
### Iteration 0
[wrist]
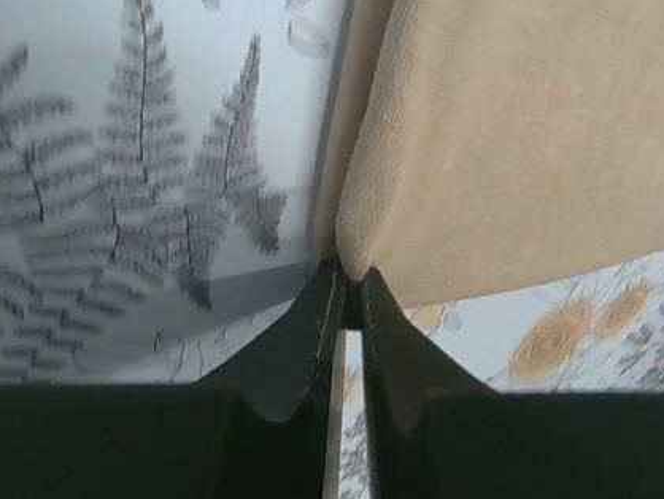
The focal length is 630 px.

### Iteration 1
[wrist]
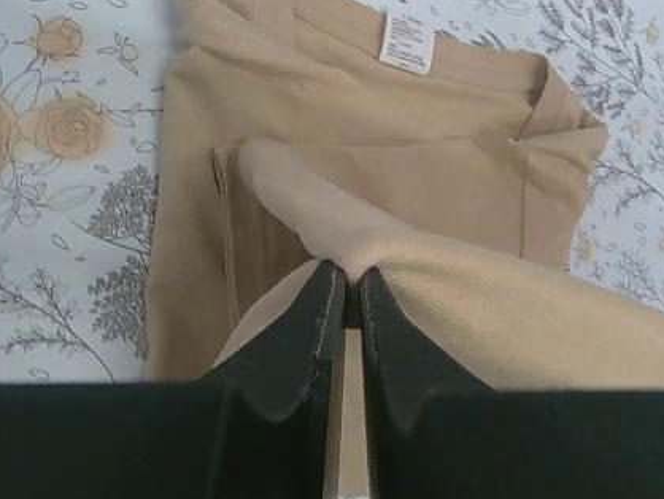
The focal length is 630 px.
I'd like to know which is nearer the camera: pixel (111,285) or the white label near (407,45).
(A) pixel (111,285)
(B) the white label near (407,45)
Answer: (A) pixel (111,285)
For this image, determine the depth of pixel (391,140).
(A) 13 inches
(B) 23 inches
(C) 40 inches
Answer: (A) 13 inches
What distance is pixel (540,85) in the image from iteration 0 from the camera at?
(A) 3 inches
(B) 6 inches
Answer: (B) 6 inches
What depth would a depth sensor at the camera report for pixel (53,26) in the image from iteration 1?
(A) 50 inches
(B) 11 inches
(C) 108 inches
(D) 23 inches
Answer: (B) 11 inches
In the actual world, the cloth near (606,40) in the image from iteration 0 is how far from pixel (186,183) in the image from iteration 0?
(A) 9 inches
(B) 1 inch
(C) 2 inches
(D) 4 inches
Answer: (D) 4 inches
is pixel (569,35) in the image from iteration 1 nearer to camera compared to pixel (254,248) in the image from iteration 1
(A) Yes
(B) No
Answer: (B) No
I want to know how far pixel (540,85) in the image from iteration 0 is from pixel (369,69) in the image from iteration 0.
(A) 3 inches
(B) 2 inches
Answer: (B) 2 inches
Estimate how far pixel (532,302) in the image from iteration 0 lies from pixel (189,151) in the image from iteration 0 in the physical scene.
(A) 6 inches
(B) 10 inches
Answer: (A) 6 inches
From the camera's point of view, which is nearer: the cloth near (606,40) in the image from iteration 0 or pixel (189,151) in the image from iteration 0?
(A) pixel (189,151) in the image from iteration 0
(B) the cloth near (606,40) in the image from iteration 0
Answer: (A) pixel (189,151) in the image from iteration 0
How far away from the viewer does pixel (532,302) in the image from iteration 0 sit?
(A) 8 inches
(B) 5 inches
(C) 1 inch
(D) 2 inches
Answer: (A) 8 inches
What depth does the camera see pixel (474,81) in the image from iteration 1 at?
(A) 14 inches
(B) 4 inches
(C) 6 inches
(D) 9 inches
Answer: (A) 14 inches
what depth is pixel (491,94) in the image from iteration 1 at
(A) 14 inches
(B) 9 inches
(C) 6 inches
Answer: (A) 14 inches
